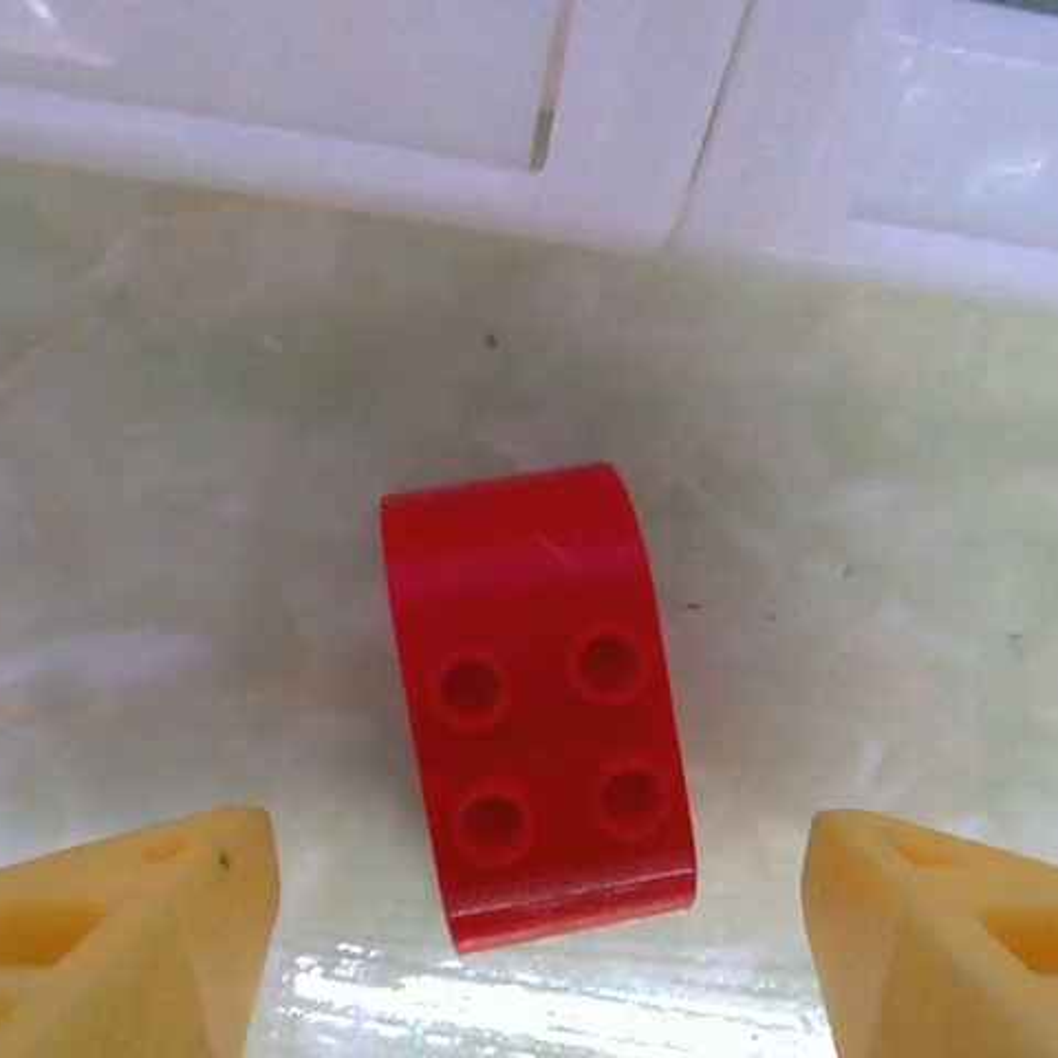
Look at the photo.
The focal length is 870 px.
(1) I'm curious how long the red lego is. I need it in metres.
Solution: 0.058 metres.
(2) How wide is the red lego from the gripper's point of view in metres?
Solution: About 0.031 metres, judging by the image.
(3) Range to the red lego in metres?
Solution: That's 0.103 metres.
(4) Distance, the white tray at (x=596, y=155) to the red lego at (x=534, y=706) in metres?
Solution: ~0.061 metres
